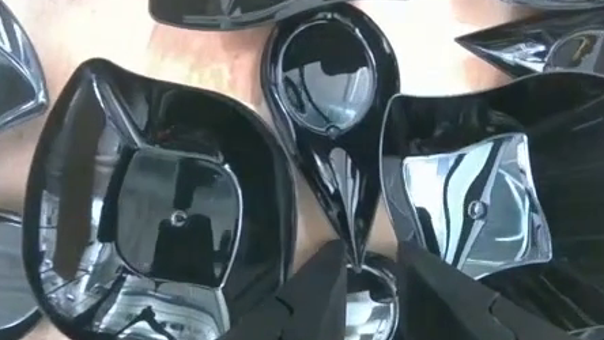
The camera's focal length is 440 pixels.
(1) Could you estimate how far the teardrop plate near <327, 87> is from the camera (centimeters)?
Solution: 16.4
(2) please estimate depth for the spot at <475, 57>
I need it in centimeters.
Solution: 17.7
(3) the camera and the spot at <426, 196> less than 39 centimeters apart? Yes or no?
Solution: Yes
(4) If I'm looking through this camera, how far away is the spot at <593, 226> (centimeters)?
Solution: 14.9
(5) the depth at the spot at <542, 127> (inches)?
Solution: 6.3
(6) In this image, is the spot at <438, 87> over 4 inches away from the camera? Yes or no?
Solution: Yes
